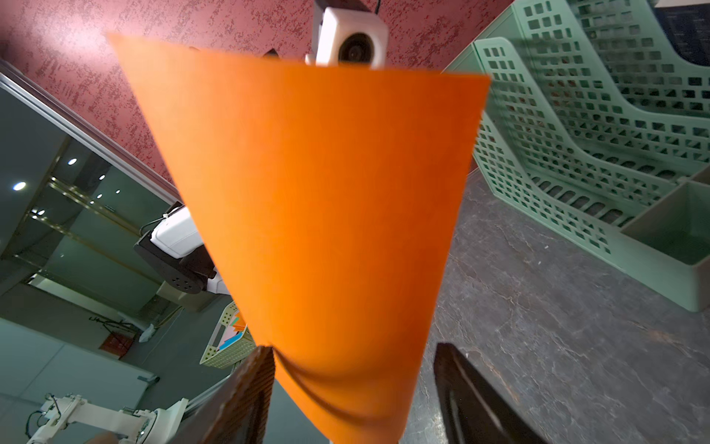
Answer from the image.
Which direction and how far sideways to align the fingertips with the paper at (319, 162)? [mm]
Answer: 7 millimeters to the left.
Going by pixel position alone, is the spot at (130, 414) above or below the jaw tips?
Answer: Below.
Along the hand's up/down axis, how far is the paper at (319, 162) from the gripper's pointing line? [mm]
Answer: 74 millimeters up.
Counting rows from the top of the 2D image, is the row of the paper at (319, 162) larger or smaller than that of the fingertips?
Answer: Smaller.
